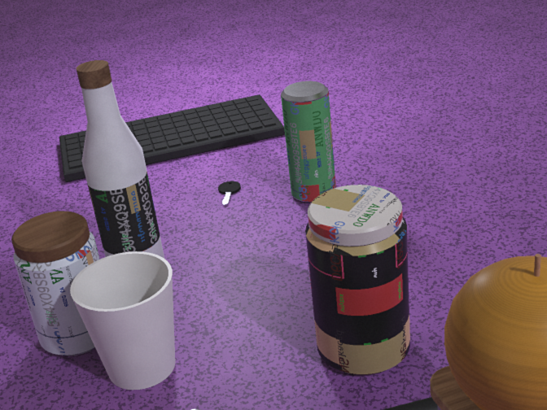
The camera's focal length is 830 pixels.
### From the camera's point of view, which is nearer: the cup located at (133, 329) or the keyboard located at (186, 133)?
the cup

### How far off is the key located at (229, 190) from whoever took this picture? Roughly is fine. Write numbers in words.
one hundred centimetres

### Find the depth of the spot at pixel (364, 214). Roughly is fine. Write numbers in words.
sixty-five centimetres

